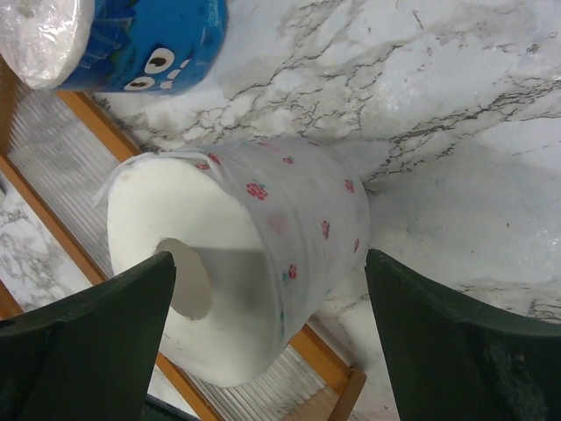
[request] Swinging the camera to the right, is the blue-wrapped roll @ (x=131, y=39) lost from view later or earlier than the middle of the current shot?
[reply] earlier
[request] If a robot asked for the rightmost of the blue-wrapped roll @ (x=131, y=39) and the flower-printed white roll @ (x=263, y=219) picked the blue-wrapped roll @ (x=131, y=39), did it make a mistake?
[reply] yes
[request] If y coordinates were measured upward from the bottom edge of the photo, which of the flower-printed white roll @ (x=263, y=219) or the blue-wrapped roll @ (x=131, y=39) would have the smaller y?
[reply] the flower-printed white roll
